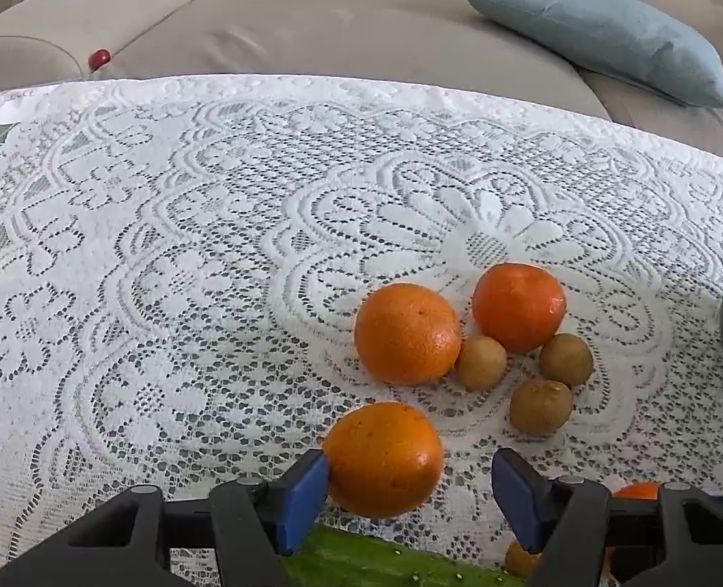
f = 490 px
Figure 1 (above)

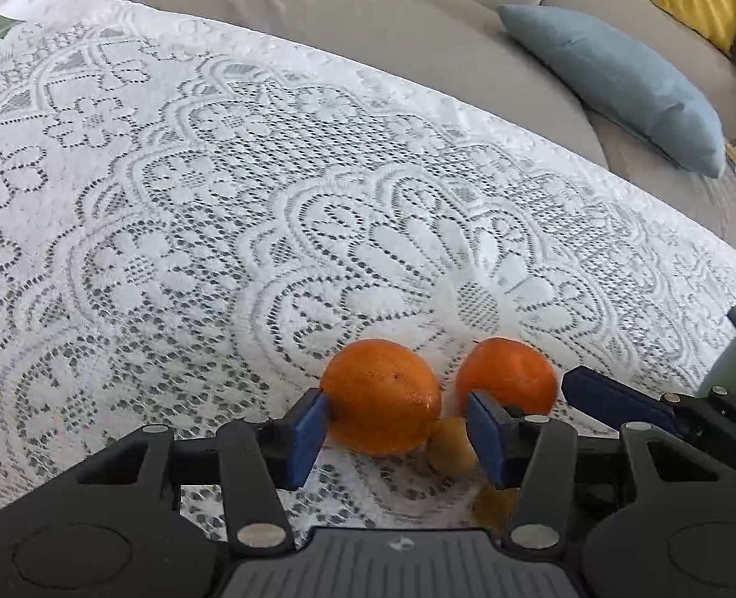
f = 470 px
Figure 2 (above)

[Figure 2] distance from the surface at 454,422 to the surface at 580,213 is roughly eleven inches
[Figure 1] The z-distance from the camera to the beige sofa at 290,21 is twenty-four inches.
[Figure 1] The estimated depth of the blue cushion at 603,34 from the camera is twenty-four inches.
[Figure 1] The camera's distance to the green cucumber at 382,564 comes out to five inches.
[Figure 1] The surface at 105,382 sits eight inches from the camera.
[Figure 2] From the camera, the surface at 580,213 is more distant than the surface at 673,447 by twelve inches.
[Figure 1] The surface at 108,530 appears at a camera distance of three inches.
